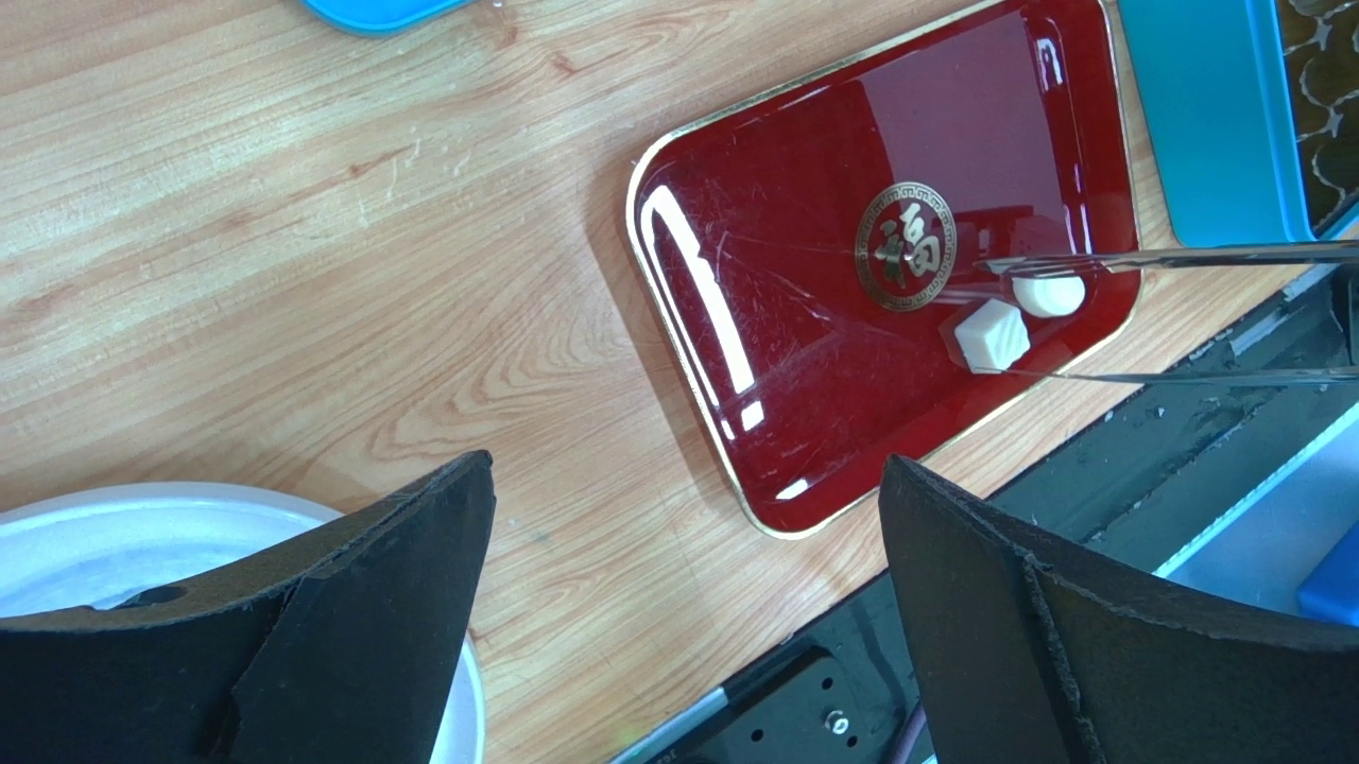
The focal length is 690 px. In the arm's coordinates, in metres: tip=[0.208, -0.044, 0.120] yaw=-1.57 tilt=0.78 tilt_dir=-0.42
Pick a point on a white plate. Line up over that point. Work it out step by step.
White plate: at (106, 542)
Spot straight below the gripper: (570, 387)
Offset right in the picture ≈ -0.138 m
Offset up in the picture ≈ -0.035 m
Picture right, in the arm's axes = (cos(yaw), sin(yaw)) = (cos(-1.57), sin(-1.57)) = (0.001, -1.000)
Picture up, in the arm's axes = (-sin(yaw), cos(yaw)) = (1.000, 0.001)
Move = offset right × picture right + offset up × picture up = -0.138 × (0.001, -1.000) + (-0.035) × (1.000, 0.001) = (-0.035, 0.138) m
Target = tip + move = (0.208, -0.044) + (-0.035, 0.138) = (0.173, 0.094) m
Distance to move = √((-0.035)² + 0.138²) = 0.142 m
Lined up before the move (within 0.02 m)? 0.142 ≥ 0.02, so no
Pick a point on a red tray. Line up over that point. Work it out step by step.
Red tray: at (960, 123)
Spot straight below the gripper: (570, 387)
Offset right in the picture ≈ 0.171 m
Offset up in the picture ≈ 0.108 m
Picture right, in the arm's axes = (cos(yaw), sin(yaw)) = (cos(-1.57), sin(-1.57)) = (0.001, -1.000)
Picture up, in the arm's axes = (-sin(yaw), cos(yaw)) = (1.000, 0.001)
Move = offset right × picture right + offset up × picture up = 0.171 × (0.001, -1.000) + 0.108 × (1.000, 0.001) = (0.108, -0.171) m
Target = tip + move = (0.208, -0.044) + (0.108, -0.171) = (0.316, -0.215) m
Distance to move = √(0.108² + (-0.171)²) = 0.202 m
Lined up before the move (within 0.02 m)? 0.202 ≥ 0.02, so no
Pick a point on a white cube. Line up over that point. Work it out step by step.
White cube: at (993, 335)
Spot straight below the gripper: (570, 387)
Offset right in the picture ≈ 0.187 m
Offset up in the picture ≈ 0.016 m
Picture right, in the arm's axes = (cos(yaw), sin(yaw)) = (cos(-1.57), sin(-1.57)) = (0.001, -1.000)
Picture up, in the arm's axes = (-sin(yaw), cos(yaw)) = (1.000, 0.001)
Move = offset right × picture right + offset up × picture up = 0.187 × (0.001, -1.000) + 0.016 × (1.000, 0.001) = (0.016, -0.187) m
Target = tip + move = (0.208, -0.044) + (0.016, -0.187) = (0.224, -0.231) m
Distance to move = √(0.016² + (-0.187)²) = 0.188 m
Lined up before the move (within 0.02 m)? 0.188 ≥ 0.02, so no
